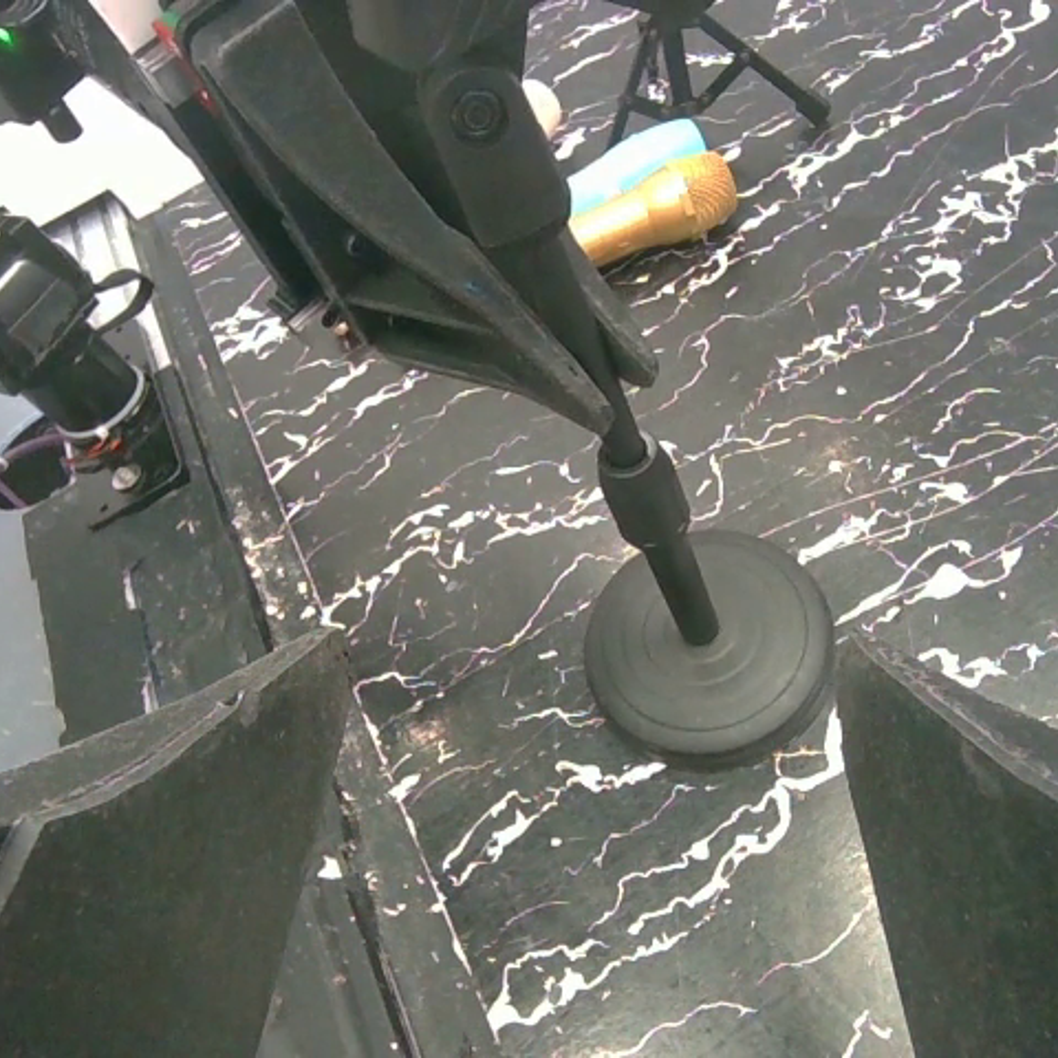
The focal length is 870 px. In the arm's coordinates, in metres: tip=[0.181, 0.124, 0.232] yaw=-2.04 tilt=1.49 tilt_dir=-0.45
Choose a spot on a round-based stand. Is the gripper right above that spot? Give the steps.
Round-based stand: pixel (710, 662)
Where the gripper would land: (735, 924)
Gap right in the picture ≈ -0.001 m
Gap up in the picture ≈ 0.105 m
Picture right, in the arm's axes = (cos(yaw), sin(yaw)) = (cos(-2.04), sin(-2.04)) = (-0.452, -0.892)
Picture up, in the arm's axes = (-sin(yaw), cos(yaw)) = (0.892, -0.452)
Move = gap right × picture right + gap up × picture up = -0.001 × (-0.452, -0.892) + 0.105 × (0.892, -0.452) = (0.094, -0.047) m
Goal = tip + move = (0.181, 0.124) + (0.094, -0.047) = (0.275, 0.077) m
Length of the move = √(0.094² + (-0.047)²) = 0.105 m
Lined up (within 0.02 m)? 0.105 ≥ 0.02, so no
